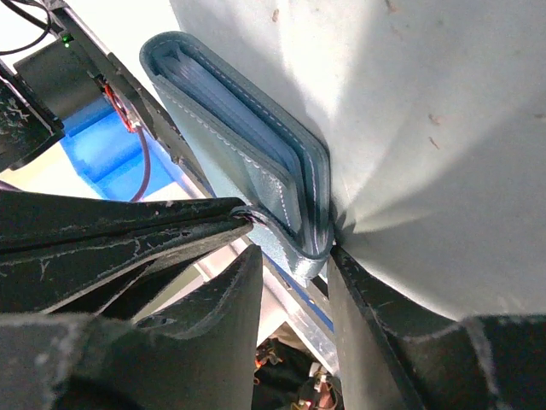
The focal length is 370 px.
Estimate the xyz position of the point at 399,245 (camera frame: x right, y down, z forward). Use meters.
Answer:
(0.034, 0.011, 0.096)

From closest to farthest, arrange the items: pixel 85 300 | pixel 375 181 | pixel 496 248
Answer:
pixel 496 248, pixel 375 181, pixel 85 300

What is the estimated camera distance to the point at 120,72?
12.85 inches

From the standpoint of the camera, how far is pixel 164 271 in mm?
144

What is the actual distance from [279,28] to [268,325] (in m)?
0.55

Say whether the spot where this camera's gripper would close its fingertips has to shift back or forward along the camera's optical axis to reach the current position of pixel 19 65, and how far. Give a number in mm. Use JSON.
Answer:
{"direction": "forward", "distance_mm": 195}

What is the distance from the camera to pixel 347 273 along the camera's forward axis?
0.10 metres

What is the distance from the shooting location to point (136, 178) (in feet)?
1.92

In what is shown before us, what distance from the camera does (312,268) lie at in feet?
0.43

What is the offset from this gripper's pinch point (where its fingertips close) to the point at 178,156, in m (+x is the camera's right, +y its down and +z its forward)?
(-0.095, -0.062, 0.194)

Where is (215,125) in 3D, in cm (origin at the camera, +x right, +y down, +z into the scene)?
(-1.7, -2.3, 10.8)

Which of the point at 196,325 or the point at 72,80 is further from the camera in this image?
the point at 72,80

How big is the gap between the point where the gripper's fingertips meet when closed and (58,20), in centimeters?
36.9

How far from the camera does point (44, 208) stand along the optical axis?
106mm

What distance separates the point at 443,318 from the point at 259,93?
0.242ft

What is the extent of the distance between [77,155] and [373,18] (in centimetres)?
60.8

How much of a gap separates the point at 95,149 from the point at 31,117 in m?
0.24

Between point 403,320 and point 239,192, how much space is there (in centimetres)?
8.5

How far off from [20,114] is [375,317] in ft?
1.23

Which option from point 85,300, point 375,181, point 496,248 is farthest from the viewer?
point 85,300

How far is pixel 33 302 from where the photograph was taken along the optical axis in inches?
3.75

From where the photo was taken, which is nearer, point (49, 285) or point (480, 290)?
point (480, 290)

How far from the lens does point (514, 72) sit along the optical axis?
0.134ft

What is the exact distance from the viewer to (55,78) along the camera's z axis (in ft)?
1.15

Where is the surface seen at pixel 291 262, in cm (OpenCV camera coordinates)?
(0.7, 2.1, 13.6)

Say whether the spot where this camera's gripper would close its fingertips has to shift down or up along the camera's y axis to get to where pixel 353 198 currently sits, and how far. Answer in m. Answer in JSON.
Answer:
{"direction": "up", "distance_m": 0.020}
